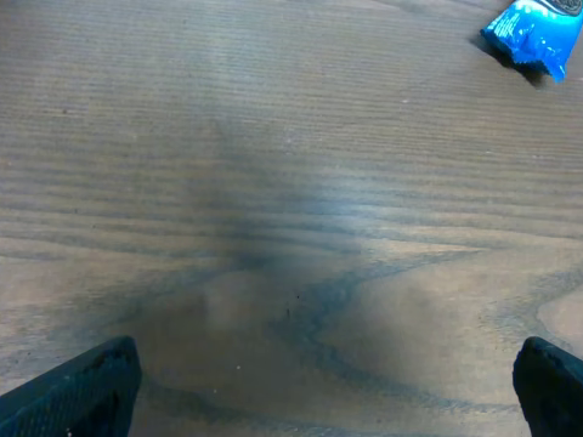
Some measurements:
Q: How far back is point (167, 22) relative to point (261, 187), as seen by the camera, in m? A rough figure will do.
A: Around 0.04 meters deeper.
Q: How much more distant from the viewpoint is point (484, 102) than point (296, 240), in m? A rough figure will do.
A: 0.05 meters farther.
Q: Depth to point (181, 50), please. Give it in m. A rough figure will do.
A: Depth: 0.24 meters.
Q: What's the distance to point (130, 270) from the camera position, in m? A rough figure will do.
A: Depth: 0.18 meters.
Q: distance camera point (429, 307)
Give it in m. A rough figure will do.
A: About 0.18 meters from the camera.
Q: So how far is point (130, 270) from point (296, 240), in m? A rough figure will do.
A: That's roughly 0.08 meters.
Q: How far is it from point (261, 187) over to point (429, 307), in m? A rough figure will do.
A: Estimated: 0.10 meters.
